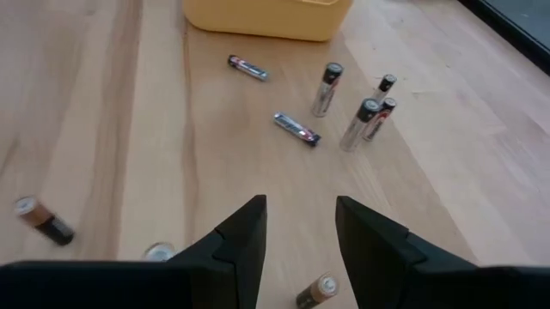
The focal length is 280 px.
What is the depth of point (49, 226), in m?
0.137
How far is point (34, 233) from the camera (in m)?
0.156
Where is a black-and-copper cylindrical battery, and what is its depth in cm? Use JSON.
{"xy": [31, 210], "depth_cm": 12.4}
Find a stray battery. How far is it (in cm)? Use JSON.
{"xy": [235, 61], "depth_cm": 27.0}
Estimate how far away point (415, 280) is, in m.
0.056
